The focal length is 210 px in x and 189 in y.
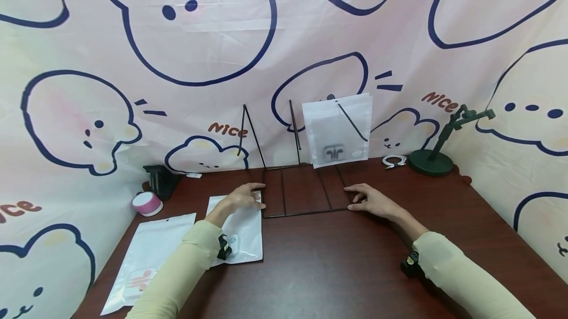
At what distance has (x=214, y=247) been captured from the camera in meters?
0.426

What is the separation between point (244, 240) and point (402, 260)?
0.365 metres

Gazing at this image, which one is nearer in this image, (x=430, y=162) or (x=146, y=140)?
(x=146, y=140)

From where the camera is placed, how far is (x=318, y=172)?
0.718 metres

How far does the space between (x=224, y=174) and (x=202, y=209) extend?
0.164 metres

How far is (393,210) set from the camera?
48.8 cm

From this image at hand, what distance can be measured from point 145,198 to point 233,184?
24.6cm

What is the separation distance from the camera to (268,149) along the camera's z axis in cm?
68.3

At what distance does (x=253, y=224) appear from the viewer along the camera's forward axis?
567mm

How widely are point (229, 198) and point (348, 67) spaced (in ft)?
1.500

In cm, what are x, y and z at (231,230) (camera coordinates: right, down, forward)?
(-15.1, 20.7, 55.6)

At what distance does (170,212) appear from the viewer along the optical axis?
622mm

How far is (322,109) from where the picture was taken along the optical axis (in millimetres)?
521

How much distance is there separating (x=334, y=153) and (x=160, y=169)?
0.533 metres

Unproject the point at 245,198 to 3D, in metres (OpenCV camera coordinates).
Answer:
(-0.111, 0.108, 0.541)

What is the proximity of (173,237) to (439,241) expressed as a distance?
0.604m

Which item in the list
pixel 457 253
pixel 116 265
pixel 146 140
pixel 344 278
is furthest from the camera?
pixel 146 140

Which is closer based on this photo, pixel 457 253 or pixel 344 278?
pixel 457 253

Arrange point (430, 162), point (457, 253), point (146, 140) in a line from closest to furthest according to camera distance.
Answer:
point (457, 253)
point (146, 140)
point (430, 162)

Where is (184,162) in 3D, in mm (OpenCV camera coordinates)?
(-331, 9, 668)

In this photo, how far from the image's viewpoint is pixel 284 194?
650 millimetres

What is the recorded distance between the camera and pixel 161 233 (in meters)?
0.562

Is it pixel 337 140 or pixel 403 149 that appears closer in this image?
pixel 337 140
